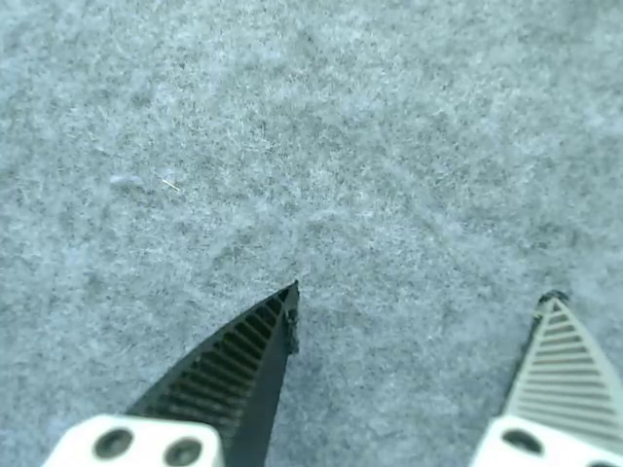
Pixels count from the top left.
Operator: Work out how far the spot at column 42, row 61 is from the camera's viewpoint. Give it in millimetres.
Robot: 149
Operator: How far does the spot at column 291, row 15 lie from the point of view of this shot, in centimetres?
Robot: 14.0
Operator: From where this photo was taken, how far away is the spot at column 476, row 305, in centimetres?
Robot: 13.0
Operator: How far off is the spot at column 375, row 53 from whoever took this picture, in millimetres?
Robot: 137
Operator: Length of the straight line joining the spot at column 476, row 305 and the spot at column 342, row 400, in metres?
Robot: 0.049
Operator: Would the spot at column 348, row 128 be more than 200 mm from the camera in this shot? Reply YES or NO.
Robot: NO
